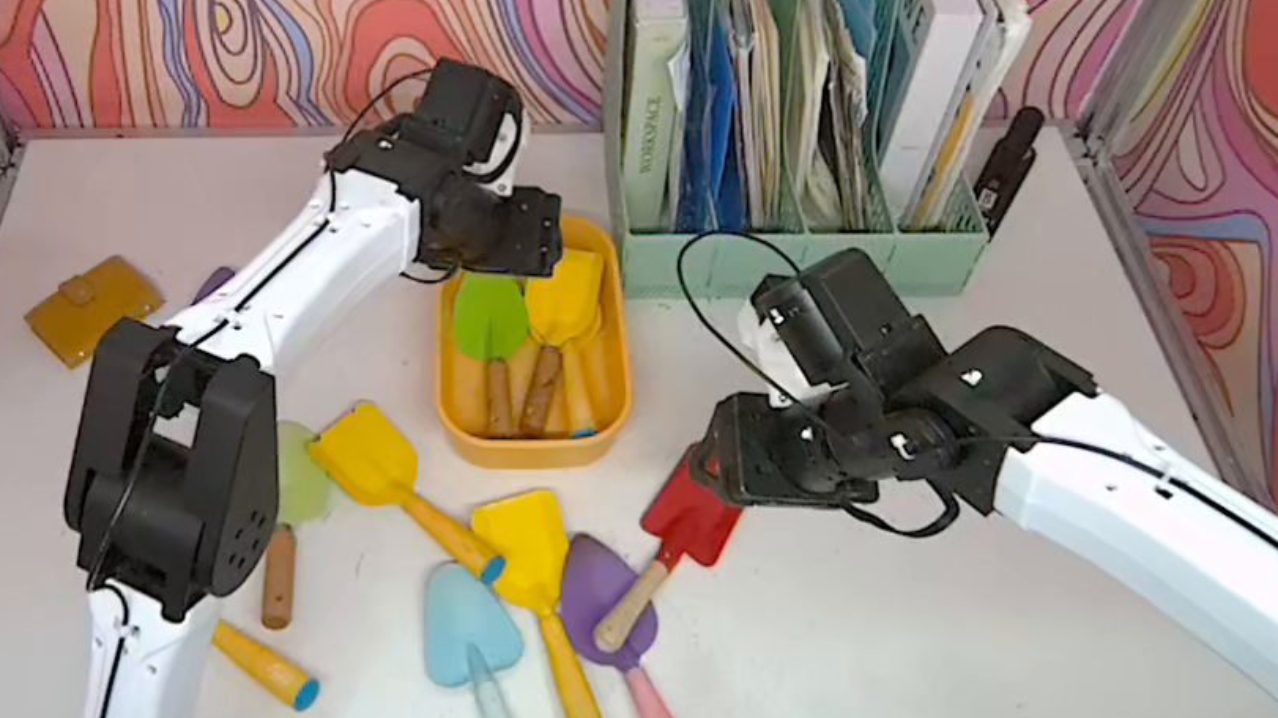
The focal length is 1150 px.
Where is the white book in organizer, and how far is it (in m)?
(962, 70), 0.985 m
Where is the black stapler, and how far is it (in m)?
(1012, 158), 1.171 m
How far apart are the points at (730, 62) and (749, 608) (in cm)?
44.6
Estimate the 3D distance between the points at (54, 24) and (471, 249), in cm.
57.5
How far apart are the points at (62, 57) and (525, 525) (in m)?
0.684
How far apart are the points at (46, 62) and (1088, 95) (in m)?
1.103
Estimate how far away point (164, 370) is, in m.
0.595
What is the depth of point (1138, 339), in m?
1.070
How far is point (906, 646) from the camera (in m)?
0.886
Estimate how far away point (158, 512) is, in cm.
57.0
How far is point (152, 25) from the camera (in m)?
1.165
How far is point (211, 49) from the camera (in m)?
1.189
